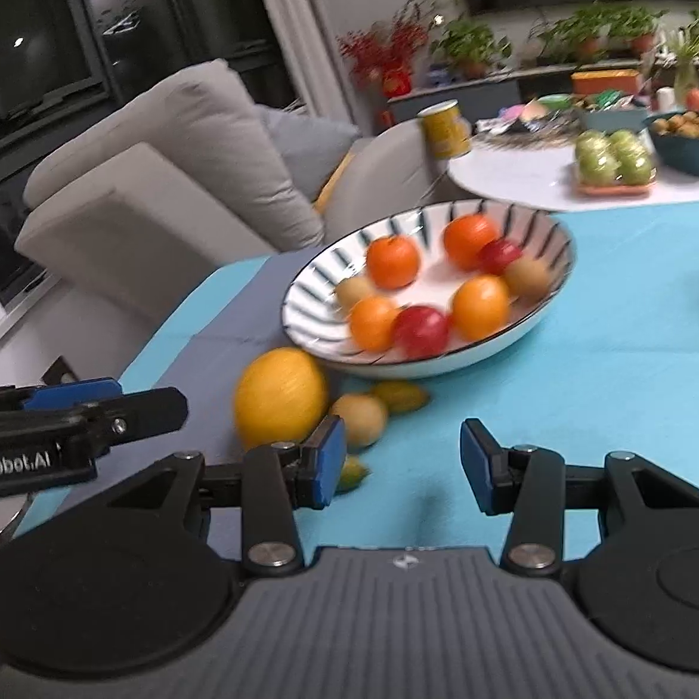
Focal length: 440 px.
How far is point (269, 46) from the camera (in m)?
1.914
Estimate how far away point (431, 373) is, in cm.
21.1
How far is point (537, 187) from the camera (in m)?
0.685
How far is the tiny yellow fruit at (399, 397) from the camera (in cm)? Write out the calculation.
Physical span ≈ 2.5 cm
Edge pixels: (378, 397), (429, 397)
Span in the image = 429 − 378 = 51 px
Distance from the camera = focal length × physical span / span in the image = 440 × 2.5 / 51 = 21.6 cm
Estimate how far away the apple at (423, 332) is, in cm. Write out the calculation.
Physical span ≈ 2.9 cm
Edge pixels: (393, 332), (449, 332)
Span in the image = 449 − 393 = 56 px
Distance from the camera = focal length × physical span / span in the image = 440 × 2.9 / 56 = 22.8 cm
